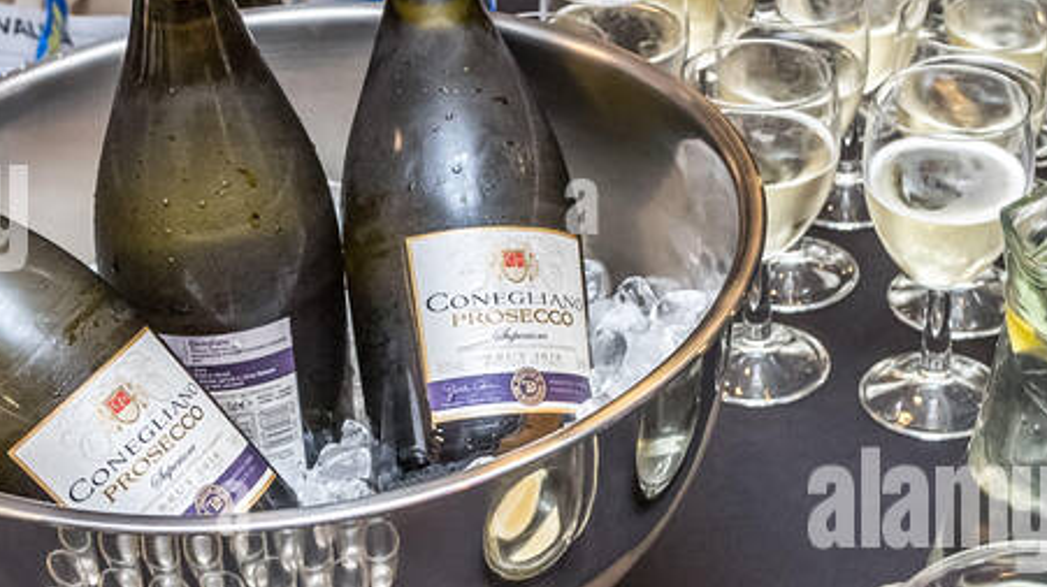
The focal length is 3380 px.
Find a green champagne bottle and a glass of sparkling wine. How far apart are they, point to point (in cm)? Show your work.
Green champagne bottle: pixel (210, 154), depth ≈ 132.3 cm
Glass of sparkling wine: pixel (943, 221), depth ≈ 142.4 cm
Gap across the image ≈ 28.8 cm
Depth gap = 142.4 - 132.3 = 10.1 cm
Total distance = √(gap across the image² + depth gap²) = √(28.8² + 10.1²) = 30.5 cm
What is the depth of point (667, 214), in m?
1.359
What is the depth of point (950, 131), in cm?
148.7
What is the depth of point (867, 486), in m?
1.466
